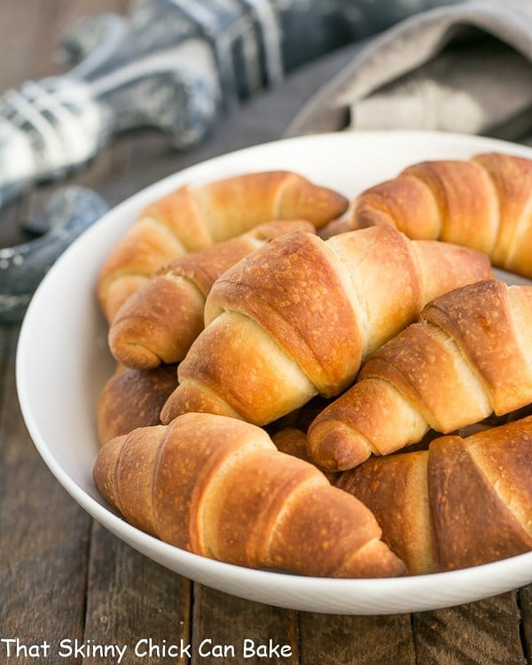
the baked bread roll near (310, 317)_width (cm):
5
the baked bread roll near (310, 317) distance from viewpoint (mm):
365
